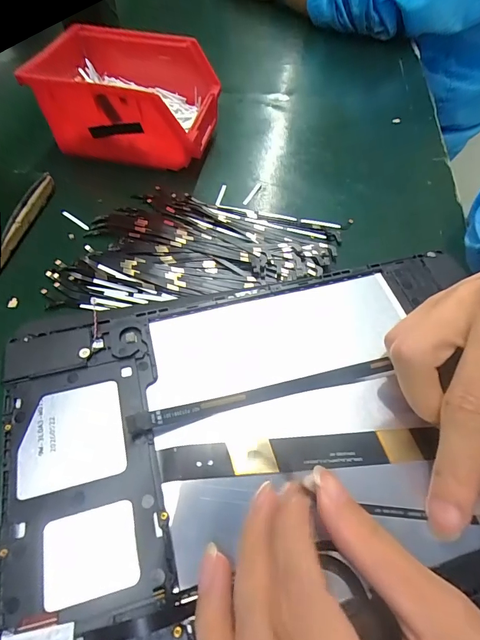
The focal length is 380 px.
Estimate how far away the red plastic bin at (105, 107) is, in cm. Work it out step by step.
Opposite edges: (14, 73), (219, 97)
True size: about 18.1 cm
Size in pixels = sqrt((219 - 14)^2 + (97 - 73)^2) = 206 px
Distance from the camera = focal length * true size / size in pixels = 380 * 18.1 / 206 = 33.4 cm
